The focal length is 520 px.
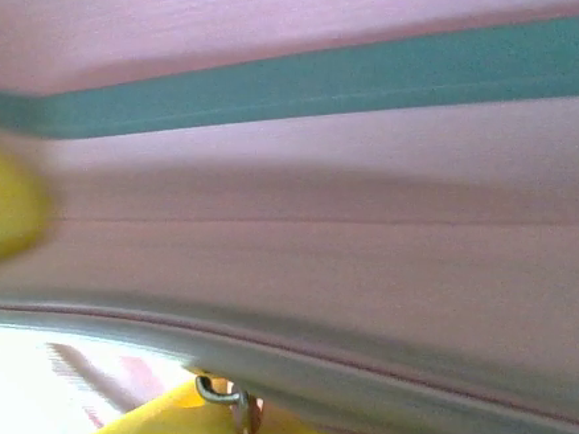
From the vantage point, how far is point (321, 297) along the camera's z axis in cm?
7.0

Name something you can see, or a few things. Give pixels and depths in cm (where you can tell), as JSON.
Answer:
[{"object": "teal strip", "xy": [343, 76], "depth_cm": 8.0}, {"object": "pink fabric", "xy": [316, 9]}]

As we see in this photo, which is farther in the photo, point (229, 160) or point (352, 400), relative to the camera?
point (229, 160)

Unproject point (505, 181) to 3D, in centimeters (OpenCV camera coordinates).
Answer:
(2.8, -0.5, 7.0)

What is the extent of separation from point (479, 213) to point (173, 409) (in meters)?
0.051

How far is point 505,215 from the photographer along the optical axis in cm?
7.0

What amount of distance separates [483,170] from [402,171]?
1.0cm

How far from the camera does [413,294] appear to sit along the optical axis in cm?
6.7

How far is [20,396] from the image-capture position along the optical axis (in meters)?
0.301

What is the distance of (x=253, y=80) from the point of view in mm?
88

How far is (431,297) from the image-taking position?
0.067 meters

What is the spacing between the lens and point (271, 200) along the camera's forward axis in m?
0.082

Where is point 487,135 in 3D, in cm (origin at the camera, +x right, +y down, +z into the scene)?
(2.6, -1.1, 7.1)

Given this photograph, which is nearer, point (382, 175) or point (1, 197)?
point (382, 175)

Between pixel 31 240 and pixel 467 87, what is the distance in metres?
0.087

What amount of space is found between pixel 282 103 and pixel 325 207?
0.062ft

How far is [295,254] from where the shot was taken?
0.249 feet

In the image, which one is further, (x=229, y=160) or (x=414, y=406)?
(x=229, y=160)
